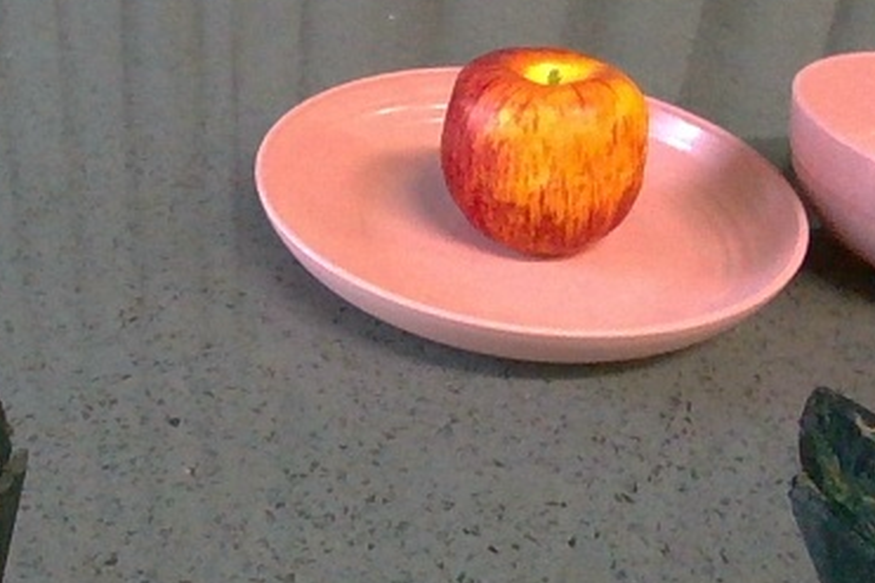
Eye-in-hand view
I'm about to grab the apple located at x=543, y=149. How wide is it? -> 69 mm, roughly.
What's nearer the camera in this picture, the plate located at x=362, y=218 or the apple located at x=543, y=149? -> The apple, it seems.
